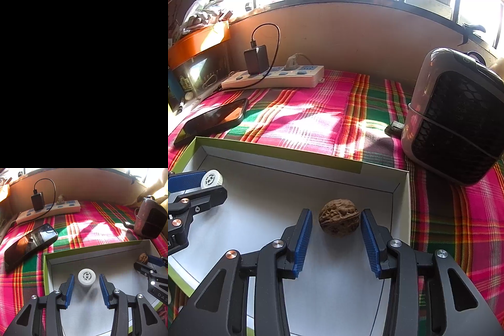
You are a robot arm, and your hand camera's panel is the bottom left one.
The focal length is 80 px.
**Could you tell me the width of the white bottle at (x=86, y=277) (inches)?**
1.0 in

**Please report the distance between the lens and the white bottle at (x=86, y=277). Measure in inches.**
4.5 in

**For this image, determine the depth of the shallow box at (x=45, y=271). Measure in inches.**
3.9 in

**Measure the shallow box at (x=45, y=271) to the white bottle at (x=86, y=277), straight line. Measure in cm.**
6.1 cm

